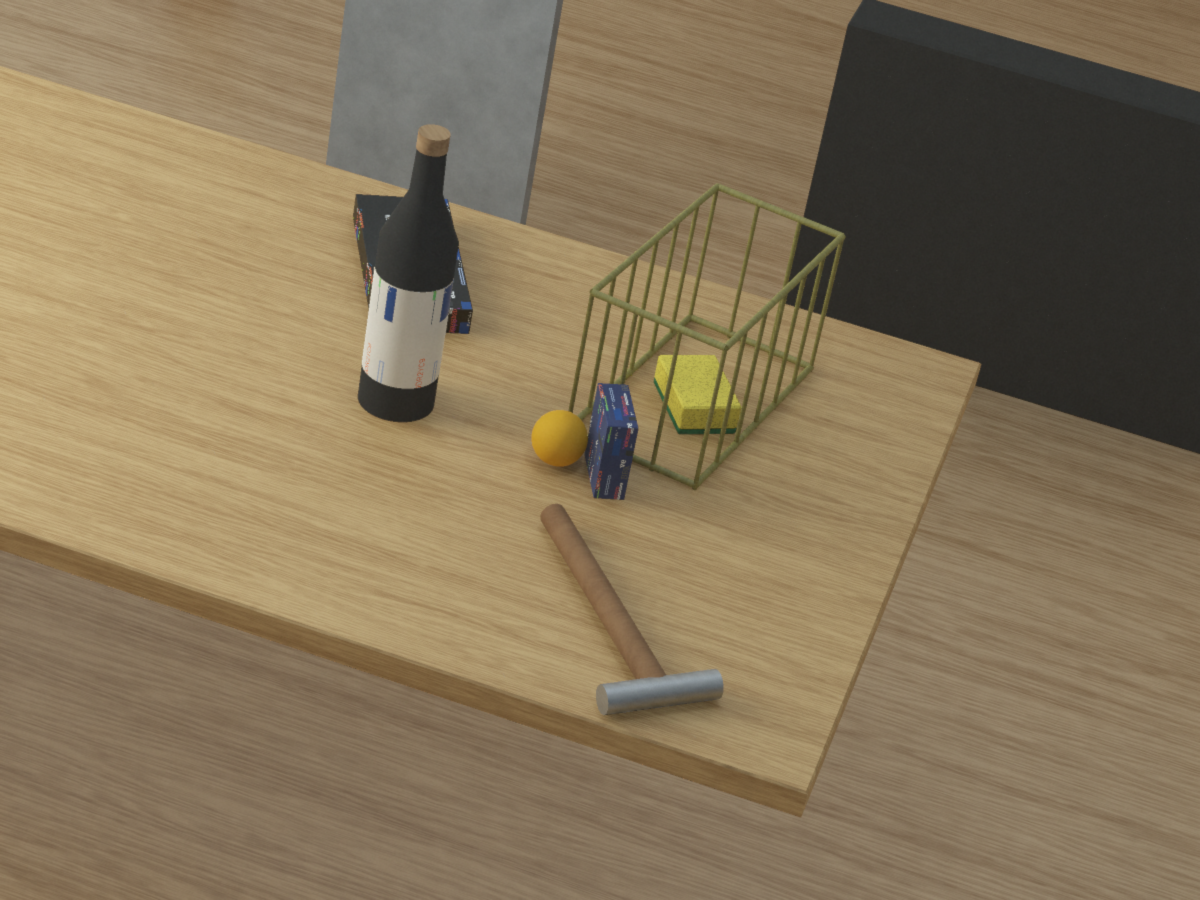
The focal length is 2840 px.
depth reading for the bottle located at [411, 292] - 2.69 m
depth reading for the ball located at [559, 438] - 2.71 m
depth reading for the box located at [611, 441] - 2.68 m
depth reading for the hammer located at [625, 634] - 2.51 m
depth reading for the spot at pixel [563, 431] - 2.72 m
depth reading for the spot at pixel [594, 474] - 2.72 m
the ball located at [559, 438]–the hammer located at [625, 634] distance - 0.27 m
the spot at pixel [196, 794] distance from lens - 3.28 m
